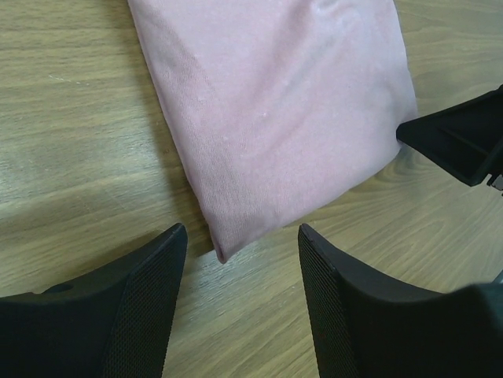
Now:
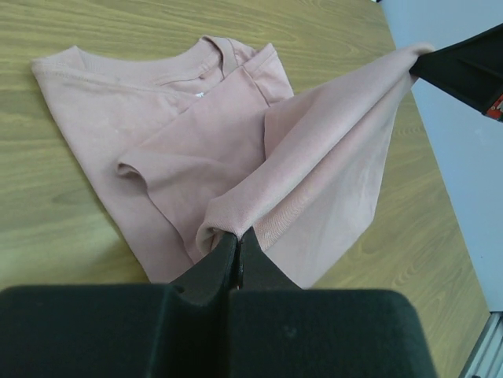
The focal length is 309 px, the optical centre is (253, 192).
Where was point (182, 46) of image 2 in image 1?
out of view
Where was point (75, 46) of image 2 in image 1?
out of view
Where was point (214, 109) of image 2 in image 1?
out of view
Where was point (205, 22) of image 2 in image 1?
out of view
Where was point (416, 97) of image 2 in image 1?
out of view
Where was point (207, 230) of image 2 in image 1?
moved
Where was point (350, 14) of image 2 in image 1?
out of view
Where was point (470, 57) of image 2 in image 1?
moved
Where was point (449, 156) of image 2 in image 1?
out of view
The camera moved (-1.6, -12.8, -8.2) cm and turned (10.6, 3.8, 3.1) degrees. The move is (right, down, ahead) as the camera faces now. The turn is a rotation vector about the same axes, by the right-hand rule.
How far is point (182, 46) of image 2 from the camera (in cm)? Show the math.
In image 1: out of view, so can't triangulate
Depth: about 30.6 cm
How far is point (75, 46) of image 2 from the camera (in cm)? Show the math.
In image 1: out of view, so can't triangulate
Depth: about 23.9 cm
